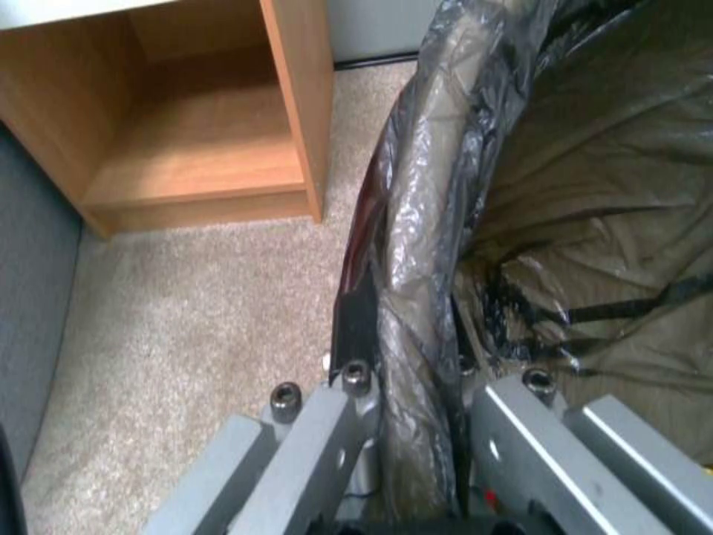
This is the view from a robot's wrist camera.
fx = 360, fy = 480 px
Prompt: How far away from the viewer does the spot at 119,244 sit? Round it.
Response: 63 centimeters

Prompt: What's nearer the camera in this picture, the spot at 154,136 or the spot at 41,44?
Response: the spot at 41,44

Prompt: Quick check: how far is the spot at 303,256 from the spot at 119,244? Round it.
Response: 33 centimeters

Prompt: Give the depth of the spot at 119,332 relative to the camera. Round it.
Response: 55 centimeters

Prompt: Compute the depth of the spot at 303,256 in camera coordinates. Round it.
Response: 57 centimeters

